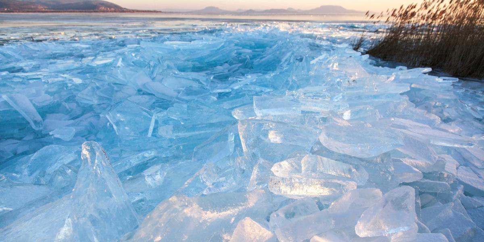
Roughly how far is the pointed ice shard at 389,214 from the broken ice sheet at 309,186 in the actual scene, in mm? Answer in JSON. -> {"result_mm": 267}
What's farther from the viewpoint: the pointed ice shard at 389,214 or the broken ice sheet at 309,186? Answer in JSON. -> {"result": "broken ice sheet"}
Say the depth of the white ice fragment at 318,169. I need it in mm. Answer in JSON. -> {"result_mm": 1146}
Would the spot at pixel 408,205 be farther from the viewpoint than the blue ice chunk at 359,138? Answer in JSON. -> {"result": false}
